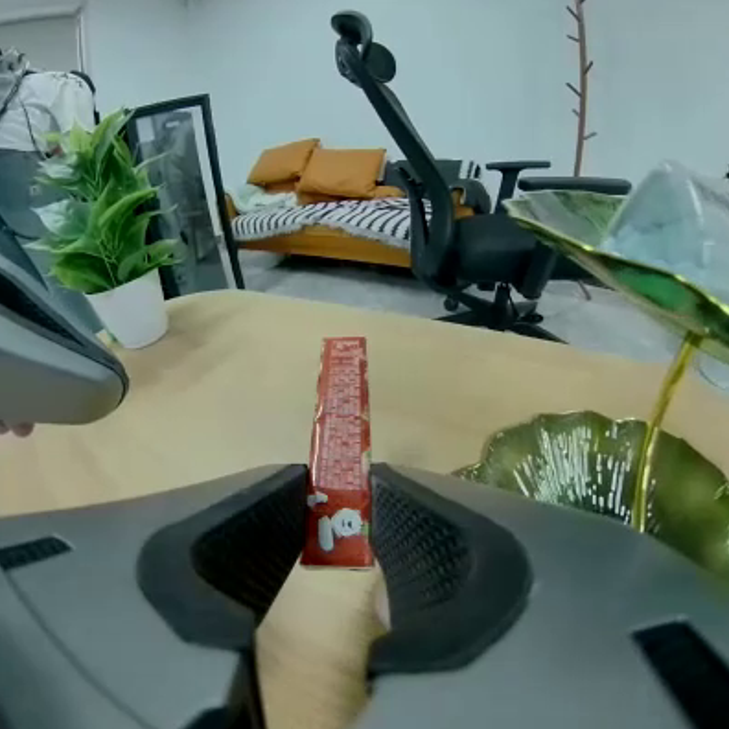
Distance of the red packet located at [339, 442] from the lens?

It's 119 millimeters away.

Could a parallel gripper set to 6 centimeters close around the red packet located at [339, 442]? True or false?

true

